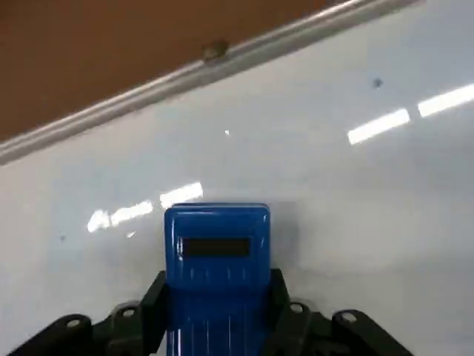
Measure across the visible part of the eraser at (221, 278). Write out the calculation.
Actual size ≈ 4.7 cm
Endpoints: (167, 278), (269, 278)
Apparent size = 269 - 167 = 102 px
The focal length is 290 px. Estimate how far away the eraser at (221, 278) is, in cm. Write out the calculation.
Distance = focal length × actual size / apparent size = 290 × 4.7 / 102 = 13.4 cm
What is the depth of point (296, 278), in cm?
16.1
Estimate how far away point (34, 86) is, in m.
0.22
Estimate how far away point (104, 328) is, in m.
0.10
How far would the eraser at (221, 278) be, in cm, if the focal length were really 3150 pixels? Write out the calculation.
Distance = focal length × actual size / apparent size = 3150 × 4.7 / 102 = 145.1 cm
